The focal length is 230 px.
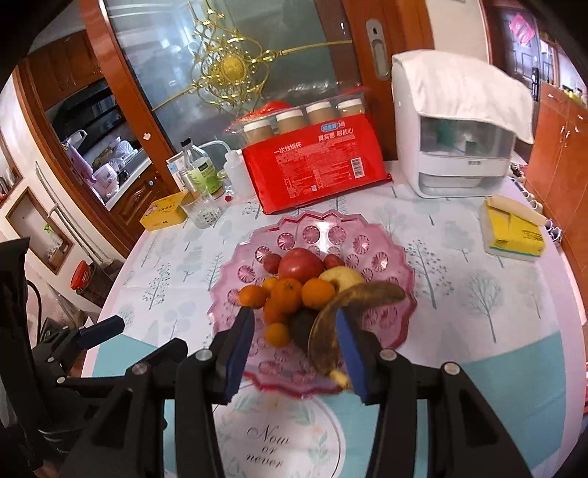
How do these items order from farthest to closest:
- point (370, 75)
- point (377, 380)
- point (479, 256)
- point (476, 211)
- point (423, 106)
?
1. point (370, 75)
2. point (476, 211)
3. point (479, 256)
4. point (423, 106)
5. point (377, 380)

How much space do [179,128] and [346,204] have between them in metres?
0.557

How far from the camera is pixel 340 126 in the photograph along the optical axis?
386 mm

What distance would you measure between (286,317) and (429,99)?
15.19 inches

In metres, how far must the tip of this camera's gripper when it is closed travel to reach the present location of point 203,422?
0.088

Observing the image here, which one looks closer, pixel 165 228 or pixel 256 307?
pixel 256 307

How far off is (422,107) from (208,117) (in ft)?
1.849

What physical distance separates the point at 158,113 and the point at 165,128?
0.201 feet

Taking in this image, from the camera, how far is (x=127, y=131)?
4.823 ft

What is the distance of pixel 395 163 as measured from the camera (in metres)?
0.511

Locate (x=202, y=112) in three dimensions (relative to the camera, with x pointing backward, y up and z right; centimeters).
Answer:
(-52.4, 41.0, -27.0)

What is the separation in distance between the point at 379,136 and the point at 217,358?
583mm

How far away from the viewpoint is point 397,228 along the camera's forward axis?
38.4 cm

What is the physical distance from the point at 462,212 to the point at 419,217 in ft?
0.347

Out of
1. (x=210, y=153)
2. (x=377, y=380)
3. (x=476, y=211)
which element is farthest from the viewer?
(x=210, y=153)

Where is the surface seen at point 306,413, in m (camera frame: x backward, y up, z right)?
(-0.237, -0.208, 0.015)

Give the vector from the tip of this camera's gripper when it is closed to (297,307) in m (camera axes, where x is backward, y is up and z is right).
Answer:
(-0.147, -0.032, 0.003)

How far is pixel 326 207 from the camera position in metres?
0.469

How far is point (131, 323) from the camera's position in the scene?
40.6cm

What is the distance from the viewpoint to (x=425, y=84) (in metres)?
0.223

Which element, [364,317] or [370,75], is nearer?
[364,317]

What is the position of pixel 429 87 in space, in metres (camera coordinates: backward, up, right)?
(-0.223, 0.249, 0.203)

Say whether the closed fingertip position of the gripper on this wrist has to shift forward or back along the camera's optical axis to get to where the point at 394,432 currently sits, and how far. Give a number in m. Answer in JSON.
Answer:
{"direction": "back", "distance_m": 0.087}

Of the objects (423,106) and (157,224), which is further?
(157,224)

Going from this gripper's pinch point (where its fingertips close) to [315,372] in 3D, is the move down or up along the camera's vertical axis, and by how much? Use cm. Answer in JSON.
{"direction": "down", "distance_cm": 9.9}

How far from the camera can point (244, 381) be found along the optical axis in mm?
284

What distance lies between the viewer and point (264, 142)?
1.294ft
